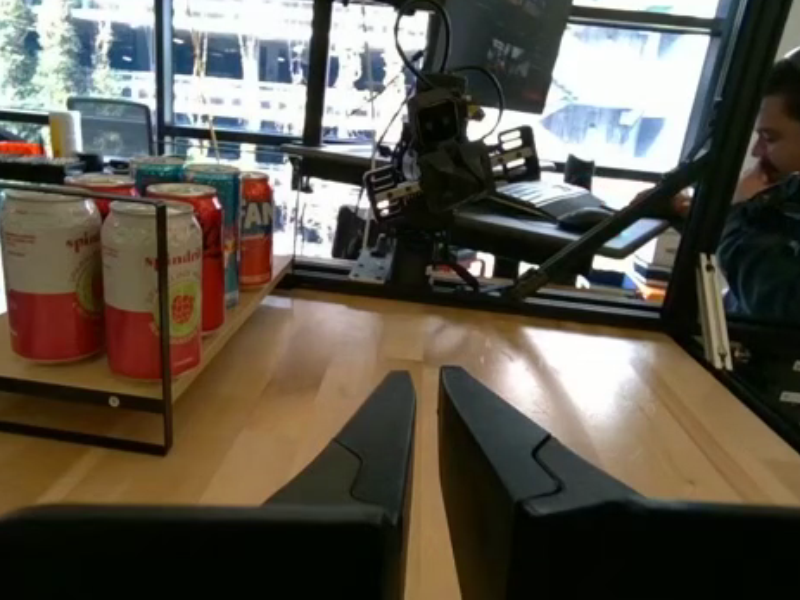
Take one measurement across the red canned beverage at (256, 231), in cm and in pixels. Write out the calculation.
True size ~ 12.2 cm
Opposite edges: (256, 173), (256, 287)
Size in the image = 287 - 173 = 114 px
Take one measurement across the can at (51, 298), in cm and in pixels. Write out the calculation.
True size ~ 11.8 cm
Opposite edges: (50, 193), (53, 361)
Size in the image = sqrt((53 - 50)**2 + (361 - 193)**2) = 168 px
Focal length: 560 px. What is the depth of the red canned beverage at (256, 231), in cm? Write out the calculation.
Distance = focal length * true size / size in the image = 560 * 12.2 / 114 = 59.9 cm
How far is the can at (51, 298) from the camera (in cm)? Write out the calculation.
Distance = focal length * true size / size in the image = 560 * 11.8 / 168 = 39.3 cm
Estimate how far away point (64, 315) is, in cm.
38.9
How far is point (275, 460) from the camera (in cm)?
40.2
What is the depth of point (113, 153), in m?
2.835
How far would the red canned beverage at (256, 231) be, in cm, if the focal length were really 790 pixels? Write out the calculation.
Distance = focal length * true size / size in the image = 790 * 12.2 / 114 = 84.5 cm
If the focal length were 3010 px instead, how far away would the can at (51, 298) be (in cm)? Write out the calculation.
Distance = focal length * true size / size in the image = 3010 * 11.8 / 168 = 211.4 cm
